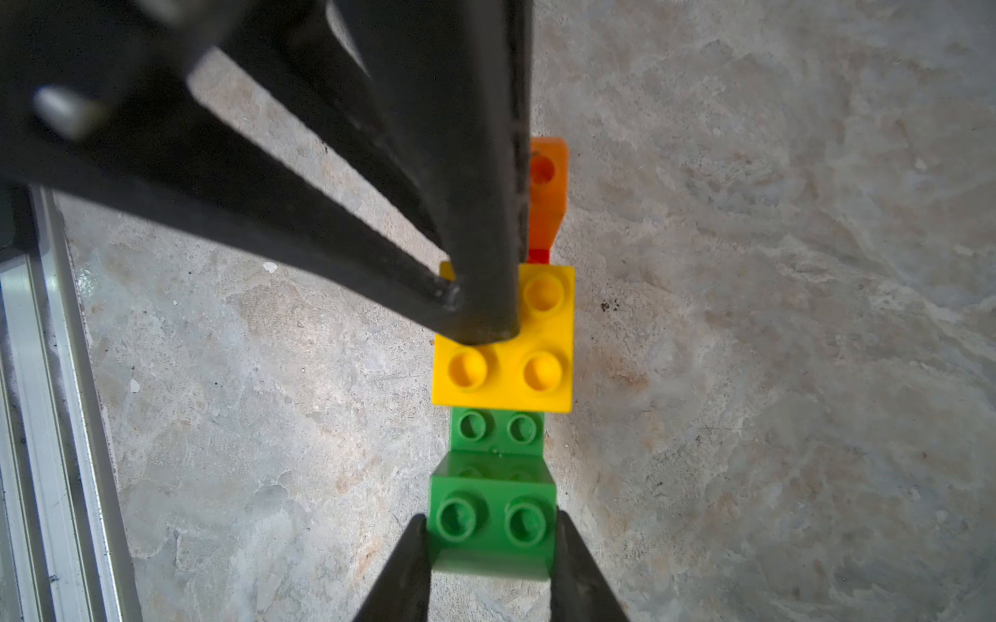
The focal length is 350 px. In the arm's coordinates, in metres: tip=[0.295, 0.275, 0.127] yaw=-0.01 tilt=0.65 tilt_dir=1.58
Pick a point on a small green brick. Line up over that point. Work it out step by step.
Small green brick: pixel (493, 495)
Spot straight below the gripper: (484, 529)
Error right in the picture ~ 0.002 m
Error up in the picture ~ 0.011 m
Picture right, in the arm's axes = (cos(yaw), sin(yaw)) = (cos(-0.01), sin(-0.01)) = (1.000, -0.010)
Picture up, in the arm's axes = (-sin(yaw), cos(yaw)) = (0.010, 1.000)
Move = error right * picture right + error up * picture up = 0.002 * (1.000, -0.010) + 0.011 * (0.010, 1.000) = (0.002, 0.011) m
New position = tip + move = (0.295, 0.275) + (0.002, 0.011) = (0.297, 0.286) m
Length of the move = sqrt(0.002**2 + 0.011**2) = 0.011 m
Lined up to begin with (within 0.02 m)? 0.011 < 0.02, so yes
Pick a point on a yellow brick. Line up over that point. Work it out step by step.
Yellow brick: pixel (516, 374)
Spot straight below the gripper: (484, 529)
Error right in the picture ~ 0.008 m
Error up in the picture ~ 0.038 m
Picture right, in the arm's axes = (cos(yaw), sin(yaw)) = (cos(-0.01), sin(-0.01)) = (1.000, -0.010)
Picture up, in the arm's axes = (-sin(yaw), cos(yaw)) = (0.010, 1.000)
Move = error right * picture right + error up * picture up = 0.008 * (1.000, -0.010) + 0.038 * (0.010, 1.000) = (0.008, 0.038) m
New position = tip + move = (0.295, 0.275) + (0.008, 0.038) = (0.303, 0.313) m
Length of the move = sqrt(0.008**2 + 0.038**2) = 0.039 m
Lined up to begin with (within 0.02 m)? 0.039 >= 0.02, so no
